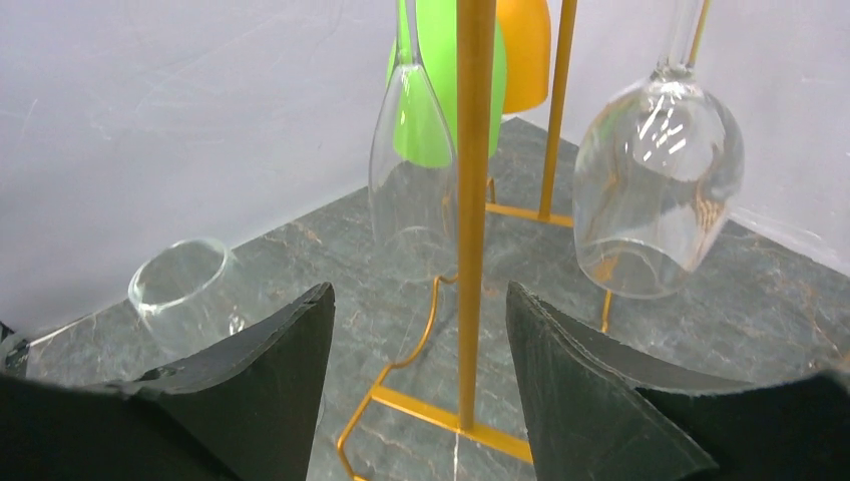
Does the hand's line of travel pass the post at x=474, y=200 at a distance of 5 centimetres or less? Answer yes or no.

yes

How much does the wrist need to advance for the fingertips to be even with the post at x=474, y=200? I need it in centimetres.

Approx. 2.6 centimetres.

